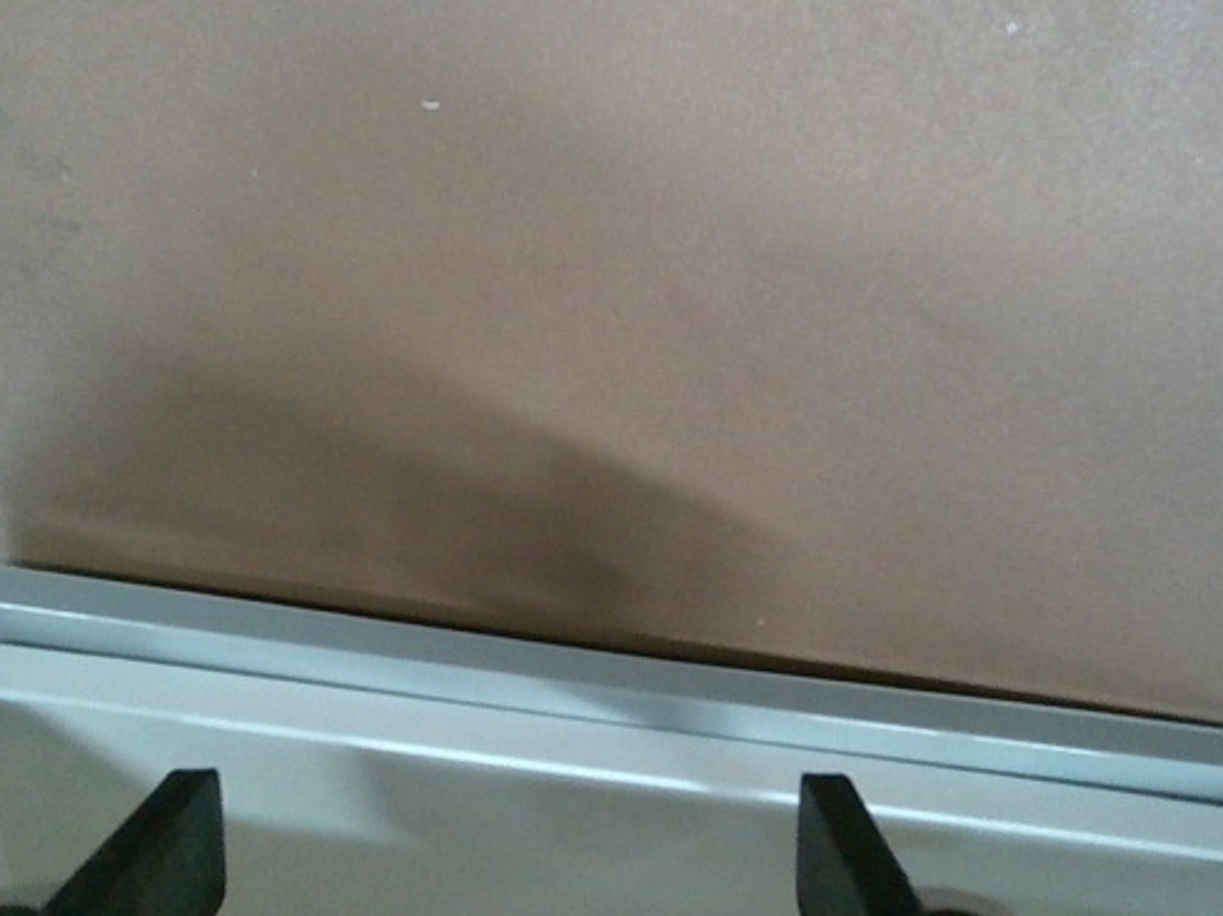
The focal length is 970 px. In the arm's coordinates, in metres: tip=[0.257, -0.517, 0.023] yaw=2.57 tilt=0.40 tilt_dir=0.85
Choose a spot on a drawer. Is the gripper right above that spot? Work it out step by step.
Drawer: at (645, 690)
Where the gripper would land: (516, 808)
Offset right in the image ≈ 0.022 m
Offset up in the image ≈ 0.016 m
Image right, in the arm's axes = (cos(yaw), sin(yaw)) = (cos(2.57), sin(2.57)) = (-0.841, 0.541)
Image up, in the arm's axes = (-sin(yaw), cos(yaw)) = (-0.541, -0.841)
Move = offset right · image right + offset up · image up = 0.022 · (-0.841, 0.541) + 0.016 · (-0.541, -0.841) = (-0.027, -0.002) m
Target = tip + move = (0.257, -0.517) + (-0.027, -0.002) = (0.230, -0.519) m
Distance to move = √((-0.027)² + (-0.002)²) = 0.027 m
Lined up (within 0.02 m)? 0.027 ≥ 0.02, so no
